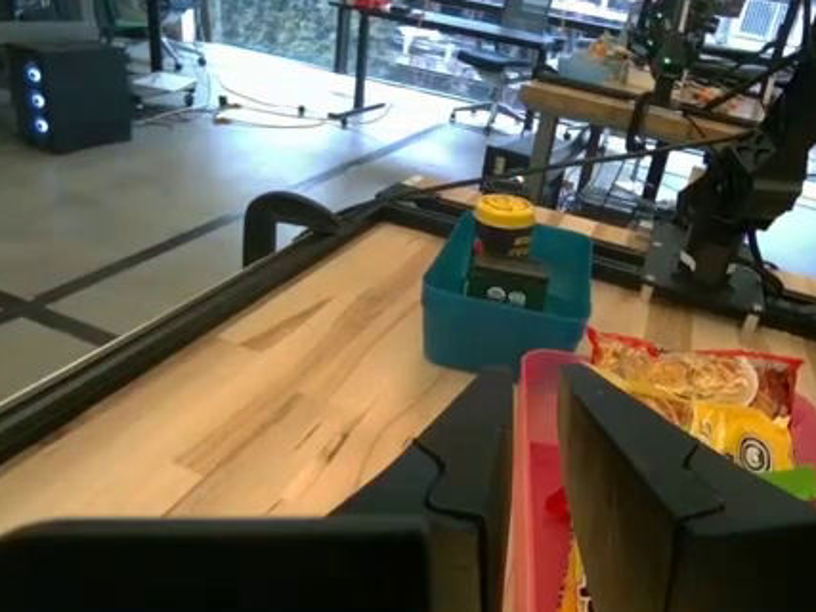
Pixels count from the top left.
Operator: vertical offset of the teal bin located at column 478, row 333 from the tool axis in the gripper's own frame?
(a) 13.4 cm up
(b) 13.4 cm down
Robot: b
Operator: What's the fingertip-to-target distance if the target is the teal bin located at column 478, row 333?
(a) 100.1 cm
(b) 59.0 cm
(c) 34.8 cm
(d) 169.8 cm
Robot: c
